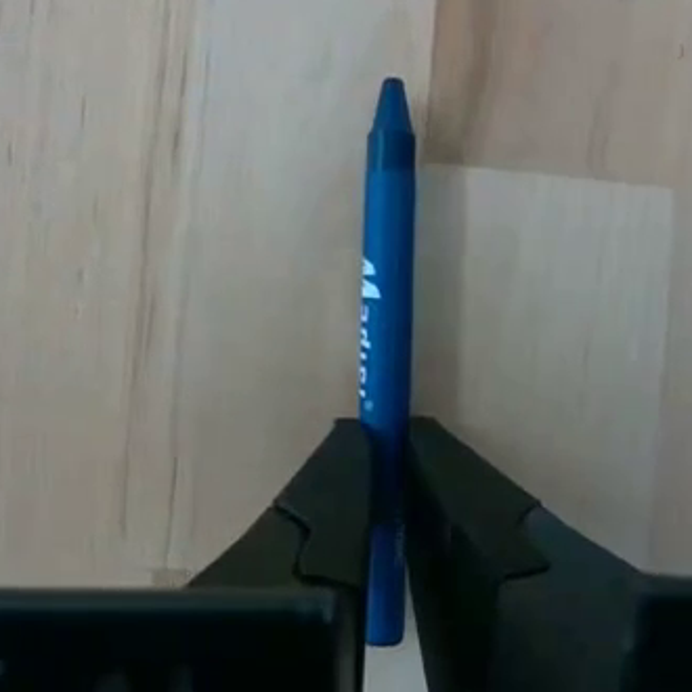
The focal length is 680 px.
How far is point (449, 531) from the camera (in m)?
0.071
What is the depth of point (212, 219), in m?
0.099
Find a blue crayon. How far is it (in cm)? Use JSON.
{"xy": [391, 166], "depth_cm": 9.2}
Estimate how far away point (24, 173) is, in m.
0.097
